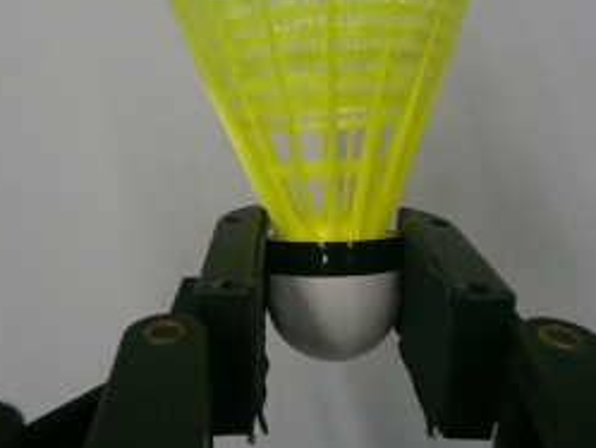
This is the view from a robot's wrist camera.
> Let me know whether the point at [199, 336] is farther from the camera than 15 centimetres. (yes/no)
No.
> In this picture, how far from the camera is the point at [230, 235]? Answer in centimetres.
Roughly 8.8 centimetres.
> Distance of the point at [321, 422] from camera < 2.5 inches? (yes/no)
No.
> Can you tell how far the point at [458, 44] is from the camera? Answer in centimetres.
Roughly 18.4 centimetres.
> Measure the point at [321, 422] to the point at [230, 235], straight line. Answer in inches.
Roughly 3.4 inches.
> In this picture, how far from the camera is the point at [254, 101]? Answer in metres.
Roughly 0.074 metres.
